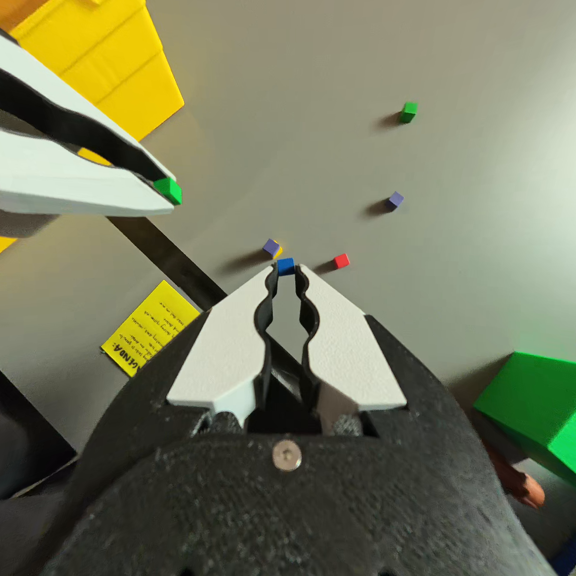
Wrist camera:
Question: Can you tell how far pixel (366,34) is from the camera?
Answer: 229mm.

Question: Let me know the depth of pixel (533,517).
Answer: 192mm.

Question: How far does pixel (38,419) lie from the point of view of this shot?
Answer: 212mm.

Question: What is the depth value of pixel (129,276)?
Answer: 214mm.

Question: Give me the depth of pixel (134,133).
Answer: 212mm.

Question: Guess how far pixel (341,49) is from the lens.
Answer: 228mm.

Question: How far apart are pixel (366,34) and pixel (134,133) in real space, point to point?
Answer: 234mm.

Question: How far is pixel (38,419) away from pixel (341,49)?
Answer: 434mm.

